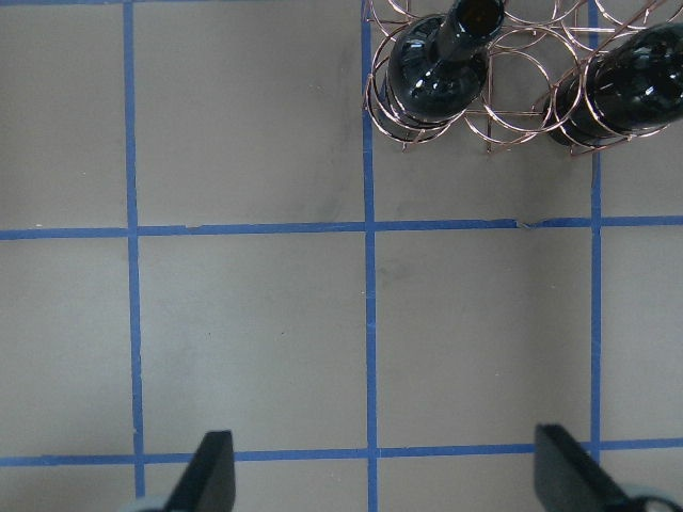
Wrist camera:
left-right and up-down from the gripper axis to the bottle near (634, 84)	right 197 millimetres, then up 164 millimetres
the bottle near (634, 84) distance from viewpoint	355 millimetres
